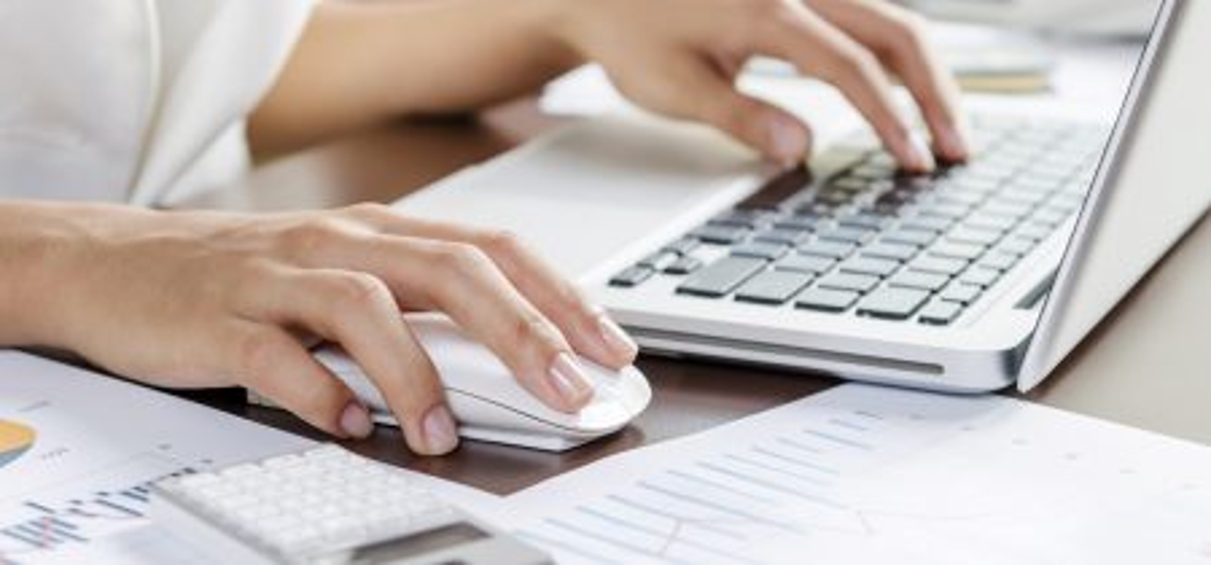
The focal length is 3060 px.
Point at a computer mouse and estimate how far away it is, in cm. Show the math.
Location: (501, 394)
Opposite edges: (316, 356), (633, 418)
Size in pixels = √((633 - 316)² + (418 - 356)²) = 323 px
True size ≈ 11.0 cm
Depth = focal length × true size / size in pixels = 3060 × 11.0 / 323 = 104.2 cm
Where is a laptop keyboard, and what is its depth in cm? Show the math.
Location: (886, 227)
Opposite edges: (617, 286), (1091, 178)
Size in pixels = √((1091 - 617)² + (286 - 178)²) = 486 px
True size ≈ 19.4 cm
Depth = focal length × true size / size in pixels = 3060 × 19.4 / 486 = 122.1 cm
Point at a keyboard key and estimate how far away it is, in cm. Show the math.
Location: (722, 275)
Opposite edges: (679, 291), (765, 262)
Size in pixels = √((765 - 679)² + (291 - 262)²) = 91 px
True size ≈ 3.4 cm
Depth = focal length × true size / size in pixels = 3060 × 3.4 / 91 = 114.3 cm
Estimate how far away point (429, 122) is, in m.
1.55
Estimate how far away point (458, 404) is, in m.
1.05
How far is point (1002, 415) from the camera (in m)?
1.07
